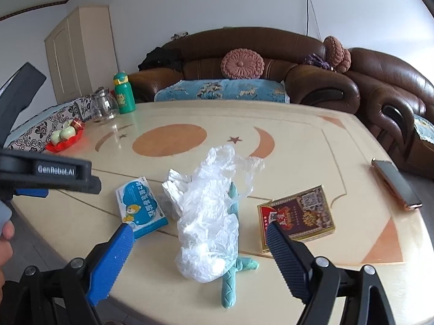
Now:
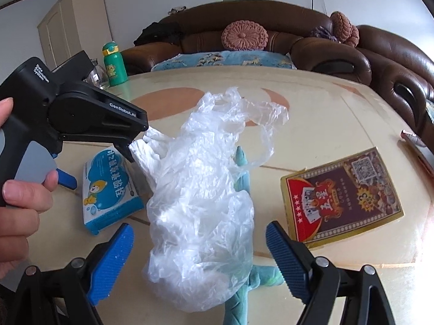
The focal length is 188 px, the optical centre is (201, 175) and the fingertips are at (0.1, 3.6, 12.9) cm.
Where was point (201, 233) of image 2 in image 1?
[209, 237]
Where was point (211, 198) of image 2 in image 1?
[214, 218]
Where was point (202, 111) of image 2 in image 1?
[208, 162]
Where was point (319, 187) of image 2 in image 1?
[279, 211]
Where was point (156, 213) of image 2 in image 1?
[184, 226]
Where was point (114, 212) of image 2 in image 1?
[148, 227]
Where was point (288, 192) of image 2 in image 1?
[261, 215]
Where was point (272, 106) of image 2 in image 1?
[253, 159]
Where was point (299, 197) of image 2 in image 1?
[267, 217]
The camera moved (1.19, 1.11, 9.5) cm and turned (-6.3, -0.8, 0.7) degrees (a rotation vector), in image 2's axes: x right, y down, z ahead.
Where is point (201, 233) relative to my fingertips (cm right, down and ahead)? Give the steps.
In image 1: (209, 237)
Lens distortion: too large to triangulate
Depth by eye ~ 10.2 cm
Right of the camera ~ 0.0 cm
Down from the camera ~ 3.3 cm
From the fingertips = (right, down, depth) - fingertips = (0.0, 3.3, 10.2) - (0.1, 3.6, 12.9) = (-0.1, -0.3, -2.7) cm
Between the fingers? maybe
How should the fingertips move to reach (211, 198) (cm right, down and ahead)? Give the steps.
In image 1: (214, 218)
Lens distortion: small
With the camera's turn undone = (214, 218) rotated by (6.3, 0.8, -0.7) degrees = (217, 197)
Shift in x = 217 - 211 = 6 px, too small to triangulate
Depth by eye ~ 11.2 cm
Right of the camera = (x - centre x) * depth / focal length = (211 - 201) * 11.2 / 188 = 0.6 cm
Down from the camera = (y - centre y) * depth / focal length = (198 - 175) * 11.2 / 188 = 1.4 cm
From the fingertips = (right, down, depth) - fingertips = (0.6, 1.4, 11.2) - (0.1, 3.6, 12.9) = (0.5, -2.2, -1.7) cm
Between the fingers? no
